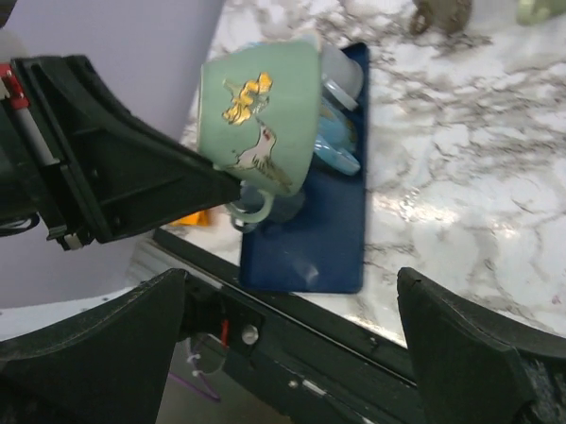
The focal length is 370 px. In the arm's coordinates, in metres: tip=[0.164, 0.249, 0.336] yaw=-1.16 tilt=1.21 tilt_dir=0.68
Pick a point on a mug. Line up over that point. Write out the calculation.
Mug: at (261, 90)
Spot straight below the gripper: (468, 305)
Offset right in the picture ~ -0.026 m
Offset up in the picture ~ 0.103 m
Picture right, in the arm's axes = (cos(yaw), sin(yaw)) = (cos(-1.16), sin(-1.16)) = (0.399, -0.917)
Picture up, in the arm's axes = (-sin(yaw), cos(yaw)) = (0.917, 0.399)
Move = offset right * picture right + offset up * picture up = -0.026 * (0.399, -0.917) + 0.103 * (0.917, 0.399) = (0.084, 0.065) m
Goal = tip + move = (0.164, 0.249) + (0.084, 0.065) = (0.248, 0.314) m
Distance to move = sqrt(0.084**2 + 0.065**2) = 0.106 m
Lined up before the move (within 0.02 m)? 0.106 >= 0.02, so no
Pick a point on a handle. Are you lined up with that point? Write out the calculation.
Handle: at (336, 92)
Spot straight below the gripper: (468, 305)
Offset right in the picture ~ -0.119 m
Offset up in the picture ~ 0.279 m
Picture right, in the arm's axes = (cos(yaw), sin(yaw)) = (cos(-1.16), sin(-1.16)) = (0.399, -0.917)
Picture up, in the arm's axes = (-sin(yaw), cos(yaw)) = (0.917, 0.399)
Move = offset right * picture right + offset up * picture up = -0.119 * (0.399, -0.917) + 0.279 * (0.917, 0.399) = (0.208, 0.220) m
Goal = tip + move = (0.164, 0.249) + (0.208, 0.220) = (0.372, 0.469) m
Distance to move = sqrt(0.208**2 + 0.220**2) = 0.303 m
Lined up (within 0.02 m)? 0.303 >= 0.02, so no
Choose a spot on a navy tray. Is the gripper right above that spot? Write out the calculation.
Navy tray: at (312, 254)
Spot straight below the gripper: (468, 305)
Offset right in the picture ~ -0.200 m
Offset up in the picture ~ 0.079 m
Picture right, in the arm's axes = (cos(yaw), sin(yaw)) = (cos(-1.16), sin(-1.16)) = (0.399, -0.917)
Picture up, in the arm's axes = (-sin(yaw), cos(yaw)) = (0.917, 0.399)
Move = offset right * picture right + offset up * picture up = -0.200 * (0.399, -0.917) + 0.079 * (0.917, 0.399) = (-0.007, 0.215) m
Goal = tip + move = (0.164, 0.249) + (-0.007, 0.215) = (0.157, 0.464) m
Distance to move = sqrt((-0.007)**2 + 0.215**2) = 0.215 m
Lined up (within 0.02 m)? 0.215 >= 0.02, so no
